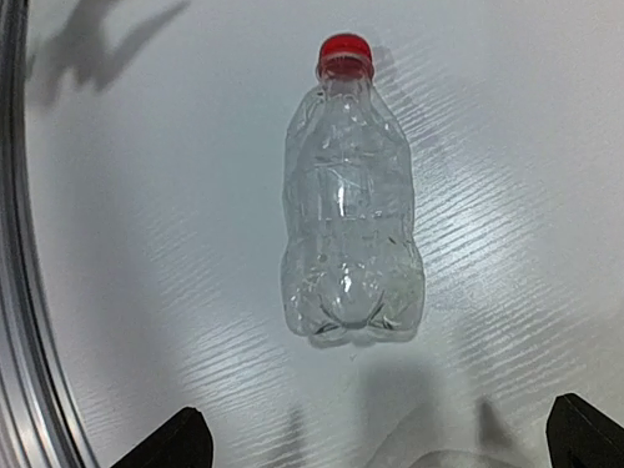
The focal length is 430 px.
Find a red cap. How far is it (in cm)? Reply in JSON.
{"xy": [343, 45], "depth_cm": 23.5}
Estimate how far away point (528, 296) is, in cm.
21.0
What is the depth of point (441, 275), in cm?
22.1
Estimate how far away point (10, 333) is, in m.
0.260
